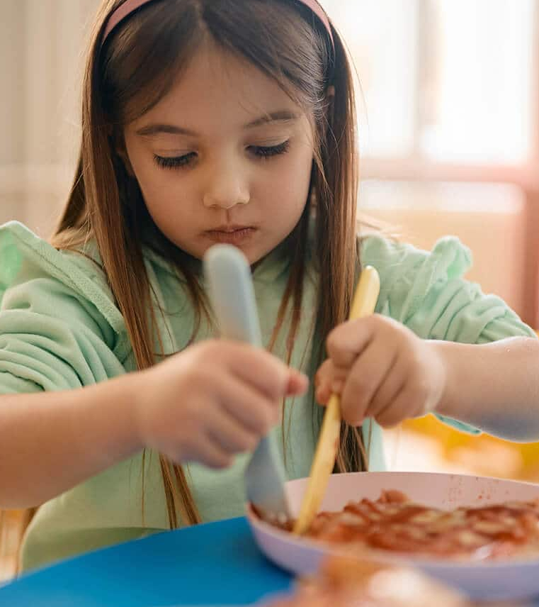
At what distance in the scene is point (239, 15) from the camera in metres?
0.85

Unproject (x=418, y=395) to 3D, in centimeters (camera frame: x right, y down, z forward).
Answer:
(10, 6, 65)

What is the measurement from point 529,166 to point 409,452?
6.15 ft

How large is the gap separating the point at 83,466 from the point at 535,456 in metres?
2.16

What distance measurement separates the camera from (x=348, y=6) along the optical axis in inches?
151

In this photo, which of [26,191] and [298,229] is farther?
[26,191]

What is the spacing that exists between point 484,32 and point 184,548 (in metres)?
3.99

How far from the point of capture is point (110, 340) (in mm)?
919

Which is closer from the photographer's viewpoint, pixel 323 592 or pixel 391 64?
pixel 323 592

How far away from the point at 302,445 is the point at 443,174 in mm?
3241

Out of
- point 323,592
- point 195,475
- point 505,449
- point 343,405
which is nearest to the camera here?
point 323,592

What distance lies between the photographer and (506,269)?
4084 mm

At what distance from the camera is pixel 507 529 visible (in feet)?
1.70

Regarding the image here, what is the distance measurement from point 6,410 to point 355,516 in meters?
0.26

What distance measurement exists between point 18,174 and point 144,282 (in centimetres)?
215

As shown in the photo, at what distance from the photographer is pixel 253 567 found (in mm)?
520

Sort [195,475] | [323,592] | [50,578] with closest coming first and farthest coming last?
[323,592] < [50,578] < [195,475]

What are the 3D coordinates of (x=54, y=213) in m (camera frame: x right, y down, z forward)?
(-0.62, -0.26, 2.90)

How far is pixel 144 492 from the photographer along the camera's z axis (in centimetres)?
89

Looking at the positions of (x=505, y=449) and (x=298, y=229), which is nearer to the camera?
(x=298, y=229)

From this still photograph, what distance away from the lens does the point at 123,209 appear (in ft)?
3.22

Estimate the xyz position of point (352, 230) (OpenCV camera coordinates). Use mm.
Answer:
(82, -73, 985)

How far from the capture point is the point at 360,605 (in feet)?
0.89
